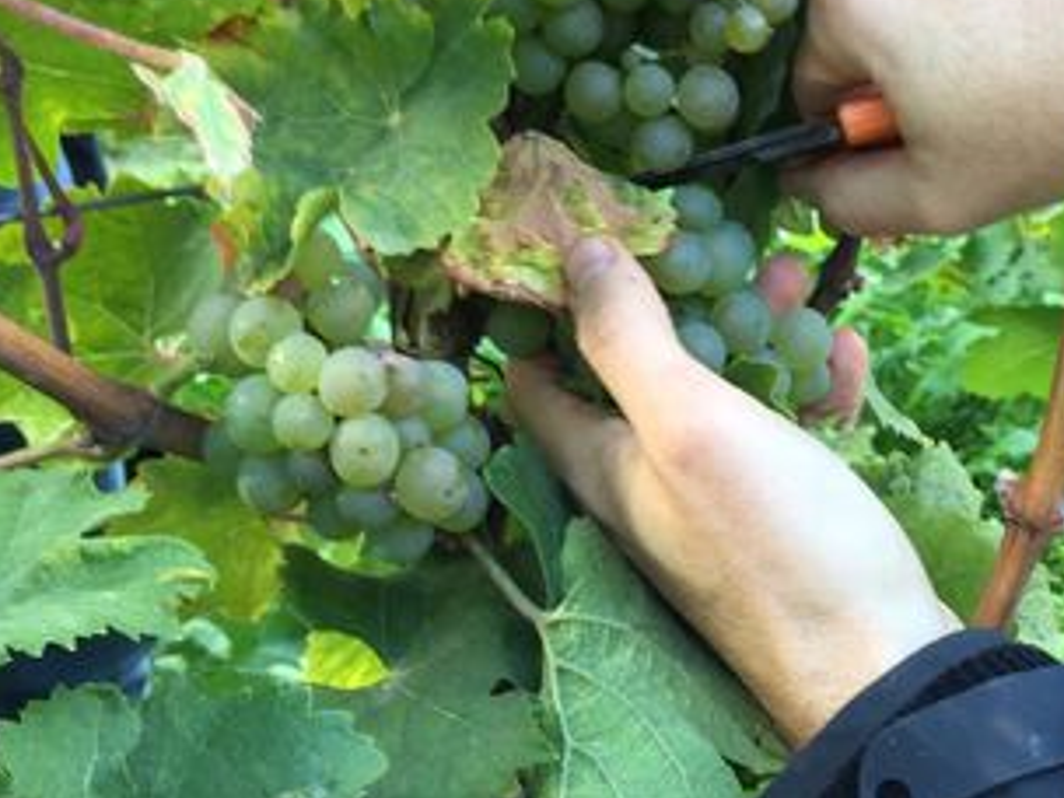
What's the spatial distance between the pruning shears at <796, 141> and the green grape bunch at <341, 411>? The distance is about 168mm.
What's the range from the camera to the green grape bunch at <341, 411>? The green grape bunch at <341, 411> sits about 833mm away.
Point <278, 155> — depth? I'd estimate 839mm.
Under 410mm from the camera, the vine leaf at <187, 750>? no
